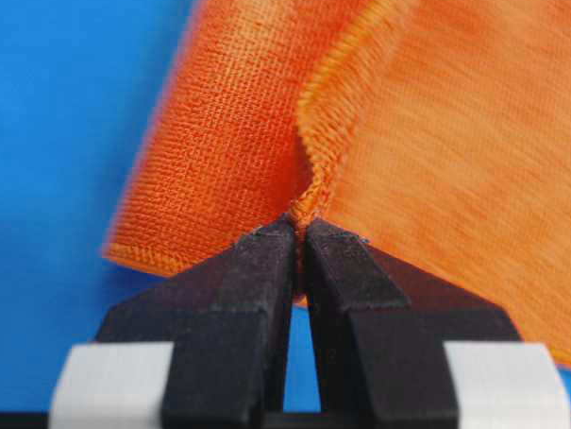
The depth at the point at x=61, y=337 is 7.9 in.
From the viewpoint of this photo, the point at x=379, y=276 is 3.8 in away.
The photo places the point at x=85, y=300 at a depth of 8.1 in.
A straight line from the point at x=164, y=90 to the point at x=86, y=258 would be 2.7 in long.
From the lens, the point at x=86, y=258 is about 8.2 in away.
